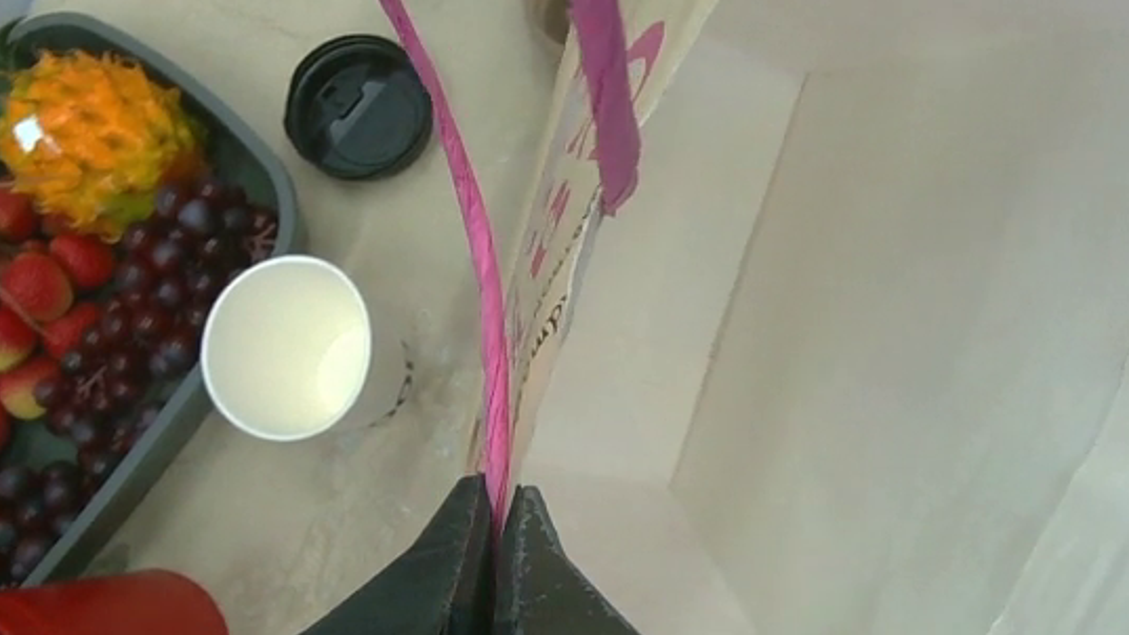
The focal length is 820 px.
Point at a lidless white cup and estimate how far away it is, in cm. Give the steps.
Position in the image: (301, 364)
Endpoints: (282, 256), (320, 433)
Size in pixels = √((320 − 282)² + (433 − 256)²) = 181 px
Actual size ≈ 8.8 cm
Distance = focal length × actual size / size in pixels = 820 × 8.8 / 181 = 39.9 cm
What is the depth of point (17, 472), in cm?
46.5
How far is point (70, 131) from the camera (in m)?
0.44
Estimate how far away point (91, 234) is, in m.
0.50
